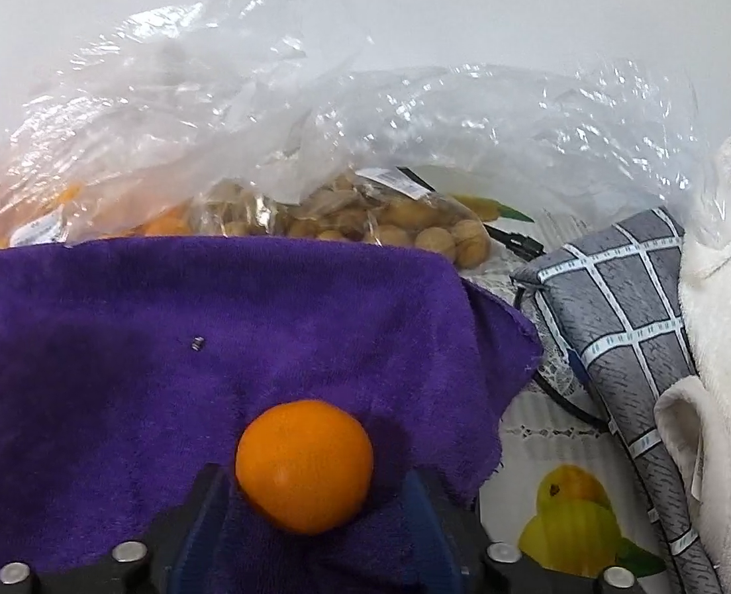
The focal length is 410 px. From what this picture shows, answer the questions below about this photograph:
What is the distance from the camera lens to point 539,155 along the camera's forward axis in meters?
0.165

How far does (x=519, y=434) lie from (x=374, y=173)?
0.146 m

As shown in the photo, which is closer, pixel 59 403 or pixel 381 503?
pixel 381 503

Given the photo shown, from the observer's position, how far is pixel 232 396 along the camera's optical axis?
15.2 centimetres

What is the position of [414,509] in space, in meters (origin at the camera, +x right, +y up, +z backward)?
(0.014, -0.054, -0.094)

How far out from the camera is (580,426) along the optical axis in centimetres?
16.1

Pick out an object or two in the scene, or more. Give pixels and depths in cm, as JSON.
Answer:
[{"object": "round orange", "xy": [304, 475], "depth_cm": 10.0}, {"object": "grey checked cloth", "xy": [639, 342], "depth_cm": 15.0}, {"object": "purple towel", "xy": [109, 382], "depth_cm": 15.2}]

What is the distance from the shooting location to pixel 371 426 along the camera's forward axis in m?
0.143

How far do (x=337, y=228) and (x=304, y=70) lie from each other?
0.087m

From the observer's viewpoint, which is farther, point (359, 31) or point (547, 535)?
point (359, 31)

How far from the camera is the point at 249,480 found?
0.103 meters

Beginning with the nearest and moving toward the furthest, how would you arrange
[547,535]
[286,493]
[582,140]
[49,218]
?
[286,493] → [547,535] → [582,140] → [49,218]

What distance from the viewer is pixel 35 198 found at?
194 millimetres

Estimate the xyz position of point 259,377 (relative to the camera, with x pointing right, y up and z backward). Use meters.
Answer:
(-0.043, -0.032, -0.159)

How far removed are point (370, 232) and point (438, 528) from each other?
152 millimetres

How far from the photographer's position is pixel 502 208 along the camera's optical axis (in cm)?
24.9

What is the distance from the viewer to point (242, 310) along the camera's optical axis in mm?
180

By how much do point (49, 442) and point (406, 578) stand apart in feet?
0.500
